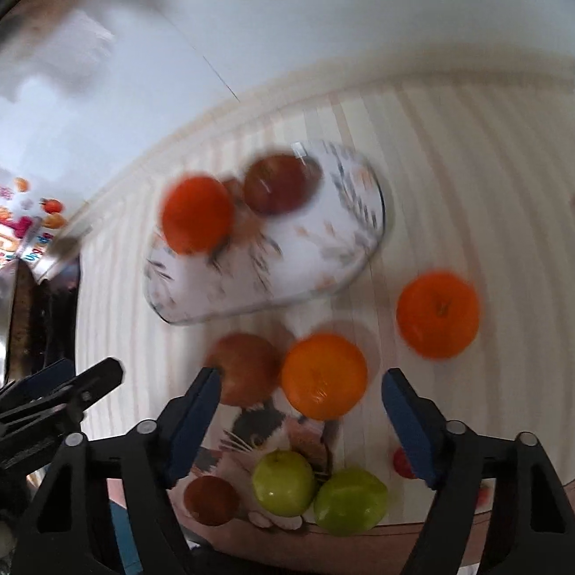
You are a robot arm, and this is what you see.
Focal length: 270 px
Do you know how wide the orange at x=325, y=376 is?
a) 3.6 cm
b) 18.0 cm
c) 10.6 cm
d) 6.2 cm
d) 6.2 cm
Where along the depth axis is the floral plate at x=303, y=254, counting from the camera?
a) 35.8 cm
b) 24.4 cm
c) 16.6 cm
b) 24.4 cm
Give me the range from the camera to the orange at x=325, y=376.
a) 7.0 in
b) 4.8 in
a) 7.0 in
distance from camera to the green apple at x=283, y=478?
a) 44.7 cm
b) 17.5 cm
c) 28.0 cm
b) 17.5 cm
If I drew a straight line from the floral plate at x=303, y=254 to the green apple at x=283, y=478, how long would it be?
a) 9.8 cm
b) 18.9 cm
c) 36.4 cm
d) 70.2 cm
b) 18.9 cm
